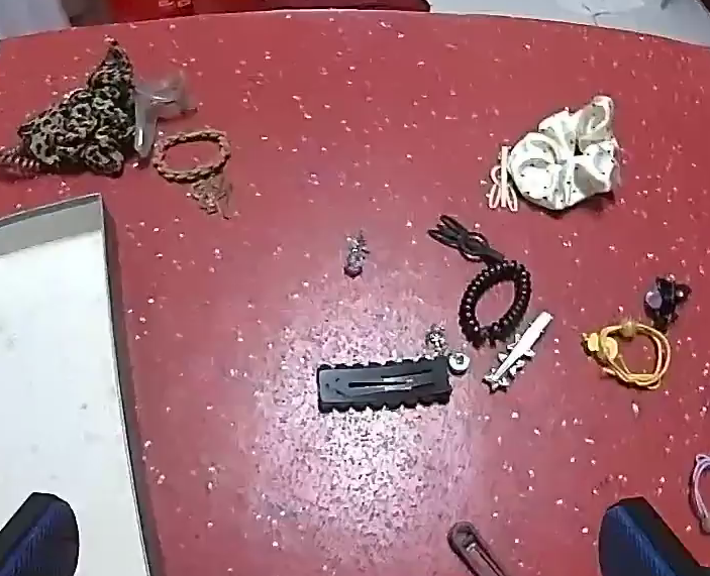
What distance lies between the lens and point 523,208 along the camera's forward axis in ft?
1.472

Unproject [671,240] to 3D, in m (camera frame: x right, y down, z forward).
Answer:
(0.247, -0.039, 0.443)

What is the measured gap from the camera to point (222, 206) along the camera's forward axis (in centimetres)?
43.9

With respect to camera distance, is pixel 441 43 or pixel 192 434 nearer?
pixel 192 434

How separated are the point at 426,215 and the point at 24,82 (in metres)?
0.397

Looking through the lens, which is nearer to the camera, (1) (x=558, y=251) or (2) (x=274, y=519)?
(2) (x=274, y=519)

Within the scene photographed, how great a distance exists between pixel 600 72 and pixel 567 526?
411mm

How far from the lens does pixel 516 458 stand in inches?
14.19

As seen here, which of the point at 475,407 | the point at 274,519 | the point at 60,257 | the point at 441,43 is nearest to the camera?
the point at 274,519

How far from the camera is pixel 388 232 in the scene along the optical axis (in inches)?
17.09

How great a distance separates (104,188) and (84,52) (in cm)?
18.4

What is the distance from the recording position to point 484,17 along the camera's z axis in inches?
22.12

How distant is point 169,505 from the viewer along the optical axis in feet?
1.114

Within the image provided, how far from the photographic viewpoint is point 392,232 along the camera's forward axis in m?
0.434

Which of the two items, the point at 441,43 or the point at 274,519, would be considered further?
the point at 441,43

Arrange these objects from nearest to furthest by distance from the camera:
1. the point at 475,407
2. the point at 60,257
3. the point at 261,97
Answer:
the point at 475,407 → the point at 60,257 → the point at 261,97

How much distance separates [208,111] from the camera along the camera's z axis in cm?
48.7

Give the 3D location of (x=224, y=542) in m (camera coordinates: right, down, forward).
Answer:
(-0.074, 0.145, 0.331)

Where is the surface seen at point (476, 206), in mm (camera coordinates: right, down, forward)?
(89, -60, 448)

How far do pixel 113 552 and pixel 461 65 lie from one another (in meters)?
0.469

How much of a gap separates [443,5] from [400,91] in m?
1.109

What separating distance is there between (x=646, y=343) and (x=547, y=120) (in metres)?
0.189

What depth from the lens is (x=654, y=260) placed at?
433 mm
